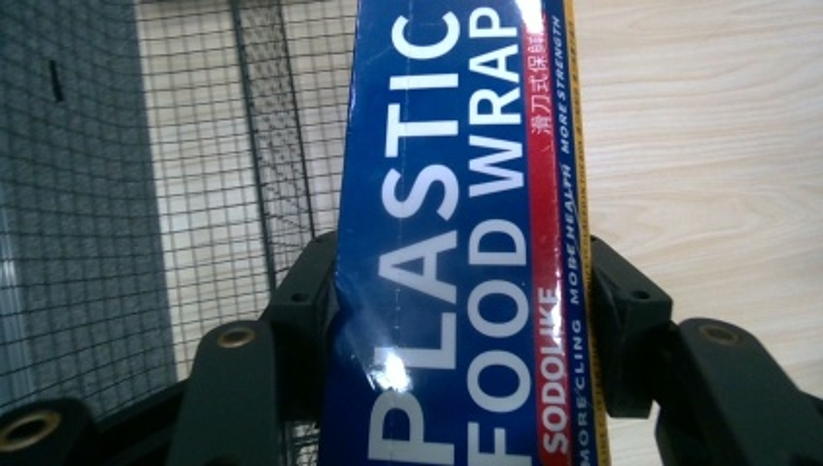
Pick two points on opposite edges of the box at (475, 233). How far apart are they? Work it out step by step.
Actual size ≈ 4.8 cm
Opposite edges: (340, 233), (587, 233)
Size in pixels = 587 - 340 = 247 px
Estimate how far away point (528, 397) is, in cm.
7.2
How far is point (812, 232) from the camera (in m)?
0.37
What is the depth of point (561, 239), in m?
0.08
